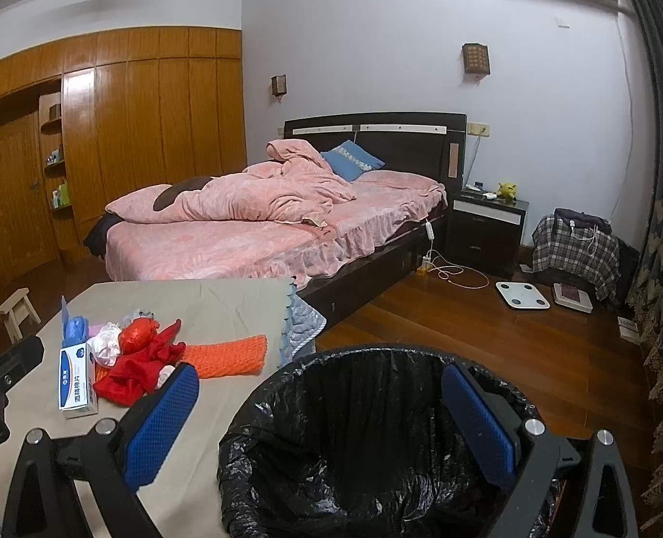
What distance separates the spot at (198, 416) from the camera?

~0.3 m

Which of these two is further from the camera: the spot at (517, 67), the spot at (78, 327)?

the spot at (517, 67)

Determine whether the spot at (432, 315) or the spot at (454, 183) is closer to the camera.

the spot at (432, 315)

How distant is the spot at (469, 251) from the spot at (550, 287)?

~0.6 m

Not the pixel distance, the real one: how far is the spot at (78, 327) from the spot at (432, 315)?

~1.4 m

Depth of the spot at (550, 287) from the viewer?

~1.5 m

